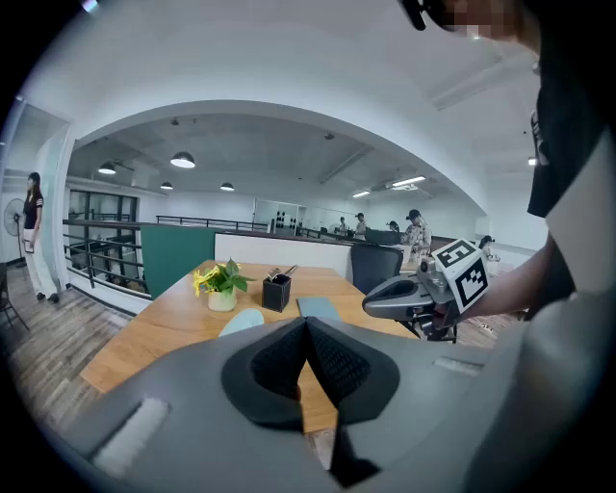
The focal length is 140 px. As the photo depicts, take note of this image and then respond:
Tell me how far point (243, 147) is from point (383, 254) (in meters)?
4.24

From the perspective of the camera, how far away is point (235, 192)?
180.03 inches

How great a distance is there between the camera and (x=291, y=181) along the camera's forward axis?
195.42 inches

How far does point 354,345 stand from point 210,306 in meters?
0.57

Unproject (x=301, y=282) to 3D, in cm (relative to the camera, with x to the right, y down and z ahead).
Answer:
(-4.2, 21.3, 84.3)

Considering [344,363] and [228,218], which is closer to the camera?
[344,363]

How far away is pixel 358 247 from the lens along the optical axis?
1.22 metres

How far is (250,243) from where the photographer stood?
3.372 ft

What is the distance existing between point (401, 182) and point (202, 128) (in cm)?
533.4

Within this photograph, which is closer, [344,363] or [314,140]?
[344,363]

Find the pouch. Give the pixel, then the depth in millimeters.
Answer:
[241,321], 358 millimeters

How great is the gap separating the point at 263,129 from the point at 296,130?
75.3cm

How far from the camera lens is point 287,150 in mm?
3471

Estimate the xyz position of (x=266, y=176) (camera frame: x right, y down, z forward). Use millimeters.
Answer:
(-1512, -2483, 4742)

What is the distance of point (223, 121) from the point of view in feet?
7.24

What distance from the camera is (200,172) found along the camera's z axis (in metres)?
3.96

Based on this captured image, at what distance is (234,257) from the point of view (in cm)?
101.3

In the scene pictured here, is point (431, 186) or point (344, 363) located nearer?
point (344, 363)
